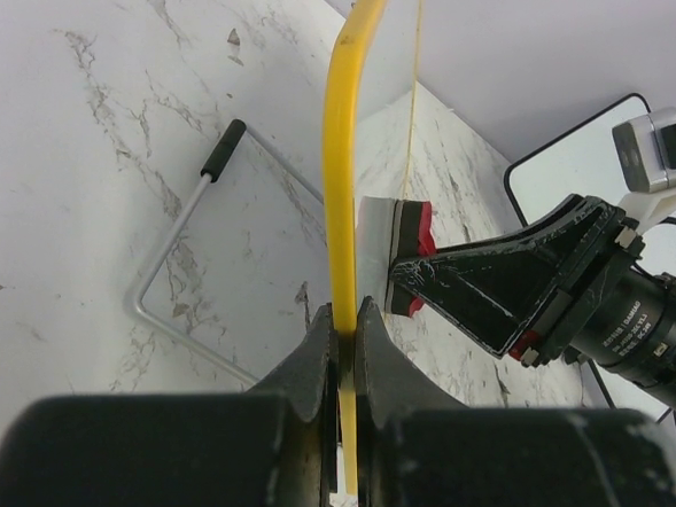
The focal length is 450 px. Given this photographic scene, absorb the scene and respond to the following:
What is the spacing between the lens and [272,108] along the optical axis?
13.34 inches

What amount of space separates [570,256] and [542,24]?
0.41m

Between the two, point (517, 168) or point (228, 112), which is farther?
point (517, 168)

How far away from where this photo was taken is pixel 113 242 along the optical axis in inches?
8.36

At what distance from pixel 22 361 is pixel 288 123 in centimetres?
23.9

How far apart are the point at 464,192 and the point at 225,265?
37.7 centimetres

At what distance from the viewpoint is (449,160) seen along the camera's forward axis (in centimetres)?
55.5

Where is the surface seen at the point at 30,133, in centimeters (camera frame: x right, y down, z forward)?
(-13.8, -5.4, 20.5)

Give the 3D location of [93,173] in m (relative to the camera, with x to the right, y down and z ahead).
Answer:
(-0.117, -0.038, 0.219)

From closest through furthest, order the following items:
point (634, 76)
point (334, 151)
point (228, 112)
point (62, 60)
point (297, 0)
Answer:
point (334, 151) < point (62, 60) < point (228, 112) < point (297, 0) < point (634, 76)

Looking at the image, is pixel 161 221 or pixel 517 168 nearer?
pixel 161 221

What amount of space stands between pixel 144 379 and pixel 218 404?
18.6cm

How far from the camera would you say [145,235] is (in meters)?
0.23

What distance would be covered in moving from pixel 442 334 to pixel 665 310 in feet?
0.60

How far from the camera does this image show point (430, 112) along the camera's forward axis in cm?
57.3

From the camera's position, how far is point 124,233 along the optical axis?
218 millimetres

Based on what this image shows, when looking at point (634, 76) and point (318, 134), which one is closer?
point (318, 134)

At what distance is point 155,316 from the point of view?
0.21 metres

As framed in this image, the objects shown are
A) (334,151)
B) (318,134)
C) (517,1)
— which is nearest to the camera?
(334,151)

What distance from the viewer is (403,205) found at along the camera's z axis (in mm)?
269

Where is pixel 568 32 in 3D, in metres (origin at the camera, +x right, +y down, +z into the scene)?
(0.278, -0.267, 0.530)

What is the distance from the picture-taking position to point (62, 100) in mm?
222

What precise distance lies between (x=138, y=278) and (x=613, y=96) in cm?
69.0
